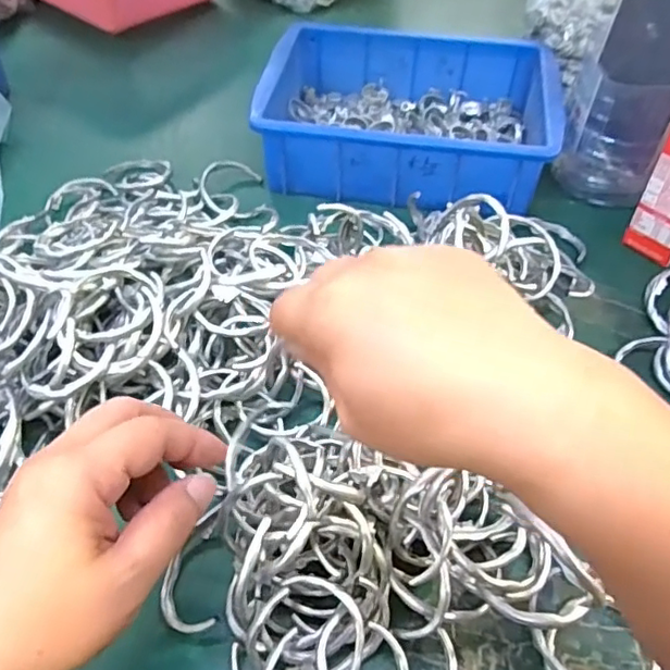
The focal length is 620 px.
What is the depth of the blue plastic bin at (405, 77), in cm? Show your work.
Endpoints: (249, 106), (564, 132)
True size: about 28.0 cm
Size in the image = sqrt((564 - 249)^2 + (132 - 106)^2) = 316 px
Depth = focal length * true size / size in the image = 620 * 28.0 / 316 = 54.9 cm
